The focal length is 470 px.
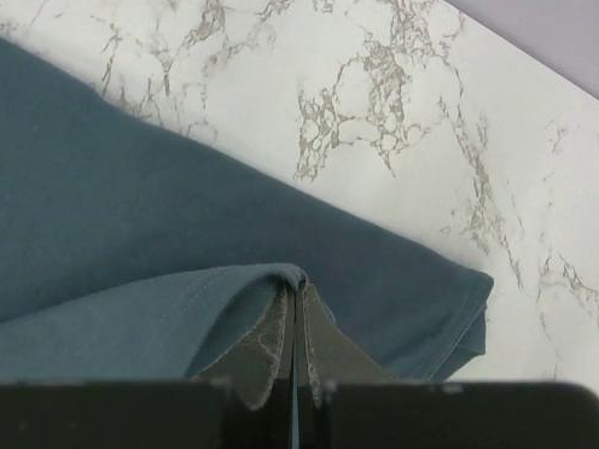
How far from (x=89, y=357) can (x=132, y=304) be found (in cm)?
2.6

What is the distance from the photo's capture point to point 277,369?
0.082 metres

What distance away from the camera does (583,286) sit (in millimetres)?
282

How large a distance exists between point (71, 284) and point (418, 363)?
17.1 centimetres

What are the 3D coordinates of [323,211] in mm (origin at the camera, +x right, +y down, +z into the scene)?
(12, -6, 243)

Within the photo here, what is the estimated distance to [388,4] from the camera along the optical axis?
0.885ft

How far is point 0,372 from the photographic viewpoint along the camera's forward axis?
191 mm

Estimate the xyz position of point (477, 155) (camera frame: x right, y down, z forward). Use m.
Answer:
(0.104, -0.040, 0.274)

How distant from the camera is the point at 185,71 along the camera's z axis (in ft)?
0.792

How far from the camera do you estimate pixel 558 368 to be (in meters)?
0.273

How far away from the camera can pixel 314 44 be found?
0.258m

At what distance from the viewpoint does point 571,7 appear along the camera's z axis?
246mm

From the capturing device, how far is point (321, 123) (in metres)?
0.255

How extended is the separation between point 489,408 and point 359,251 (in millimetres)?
213

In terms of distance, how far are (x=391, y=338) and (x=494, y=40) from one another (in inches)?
7.43

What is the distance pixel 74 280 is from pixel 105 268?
0.57 inches

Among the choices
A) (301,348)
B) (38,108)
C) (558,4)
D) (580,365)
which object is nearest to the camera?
(301,348)

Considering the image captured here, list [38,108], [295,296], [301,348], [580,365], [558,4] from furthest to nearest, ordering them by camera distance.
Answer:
1. [580,365]
2. [558,4]
3. [38,108]
4. [295,296]
5. [301,348]

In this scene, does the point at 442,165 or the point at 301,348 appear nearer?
the point at 301,348

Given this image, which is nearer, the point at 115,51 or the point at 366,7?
the point at 115,51

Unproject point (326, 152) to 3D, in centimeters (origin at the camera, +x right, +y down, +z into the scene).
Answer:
(1.5, -3.8, 25.4)

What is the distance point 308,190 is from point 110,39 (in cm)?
12.5

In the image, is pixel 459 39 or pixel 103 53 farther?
pixel 459 39
